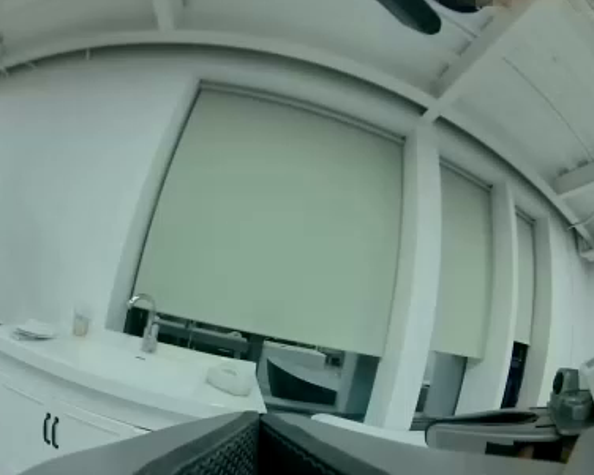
Measured from the camera, the white cabinet at (71,409) is 38.4 cm away.
Measured from the camera, the spot at pixel (207,308) is 116.1 cm away.
Measured from the camera, the spot at pixel (425,321) is 130.1 cm away.
Measured from the camera, the spot at pixel (152,150) is 116.3 cm away.
Measured from the camera, the spot at pixel (226,344) is 161.5 cm away.
